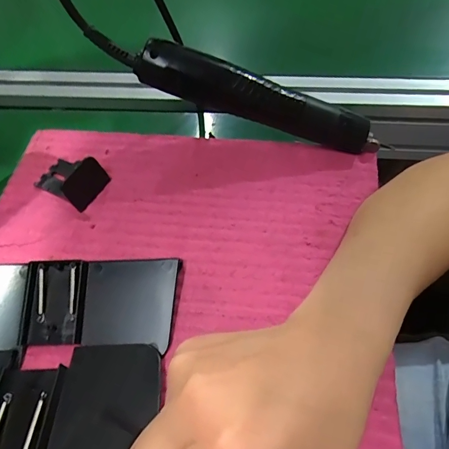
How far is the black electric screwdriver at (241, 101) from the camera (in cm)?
31.6
